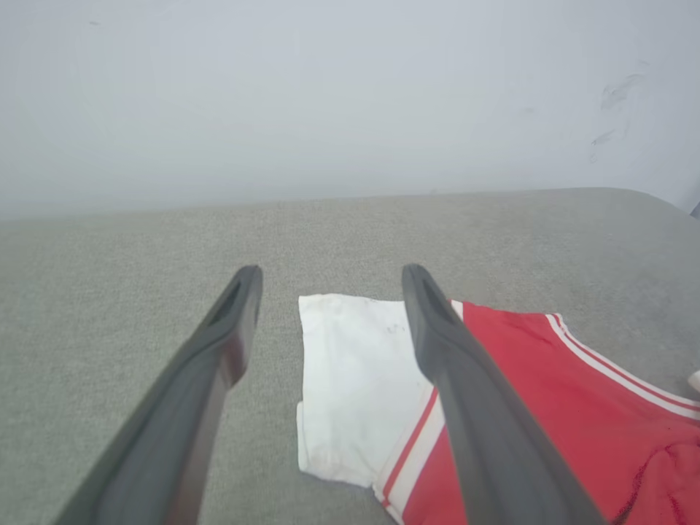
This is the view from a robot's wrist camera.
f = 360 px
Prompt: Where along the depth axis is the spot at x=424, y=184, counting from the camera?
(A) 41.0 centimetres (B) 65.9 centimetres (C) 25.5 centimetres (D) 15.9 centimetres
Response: (B) 65.9 centimetres

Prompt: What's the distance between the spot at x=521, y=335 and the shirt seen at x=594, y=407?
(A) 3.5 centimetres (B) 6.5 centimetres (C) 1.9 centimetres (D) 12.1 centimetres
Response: (B) 6.5 centimetres

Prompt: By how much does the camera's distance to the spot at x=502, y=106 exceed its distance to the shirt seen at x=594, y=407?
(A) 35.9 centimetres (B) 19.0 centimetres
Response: (A) 35.9 centimetres

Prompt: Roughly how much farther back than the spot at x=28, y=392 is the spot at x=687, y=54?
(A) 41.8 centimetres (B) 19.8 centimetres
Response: (A) 41.8 centimetres

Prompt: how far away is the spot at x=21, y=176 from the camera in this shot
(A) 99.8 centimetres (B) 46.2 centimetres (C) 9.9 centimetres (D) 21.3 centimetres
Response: (B) 46.2 centimetres

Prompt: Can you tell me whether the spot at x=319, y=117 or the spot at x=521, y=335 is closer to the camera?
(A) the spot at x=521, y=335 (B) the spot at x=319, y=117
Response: (A) the spot at x=521, y=335

